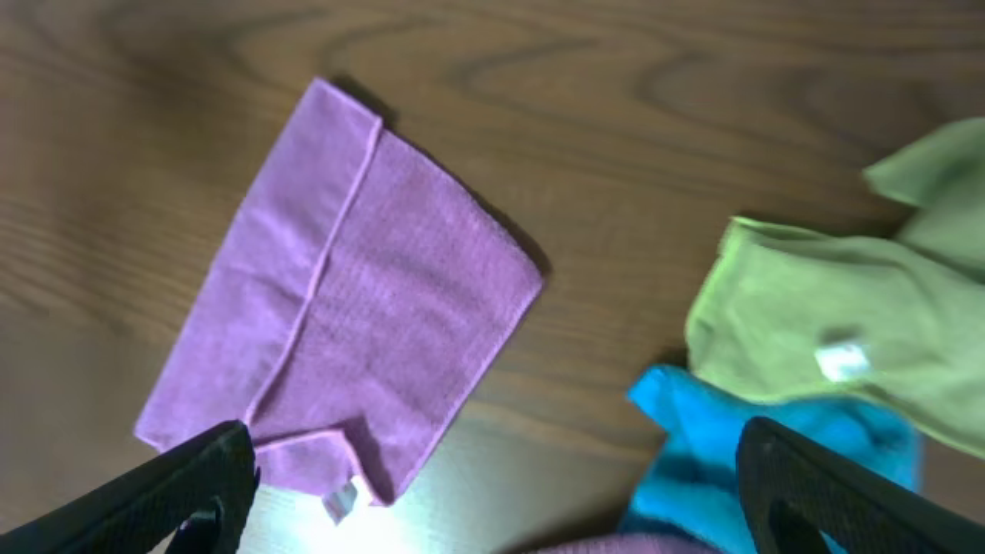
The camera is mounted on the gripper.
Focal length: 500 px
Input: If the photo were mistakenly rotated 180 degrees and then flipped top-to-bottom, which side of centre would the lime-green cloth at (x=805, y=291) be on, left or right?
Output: Left.
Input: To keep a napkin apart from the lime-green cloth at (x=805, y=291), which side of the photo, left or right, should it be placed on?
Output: Left.
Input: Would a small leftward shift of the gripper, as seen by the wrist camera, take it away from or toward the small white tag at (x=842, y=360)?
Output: Away from.
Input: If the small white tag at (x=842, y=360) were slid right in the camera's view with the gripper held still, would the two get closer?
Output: No.
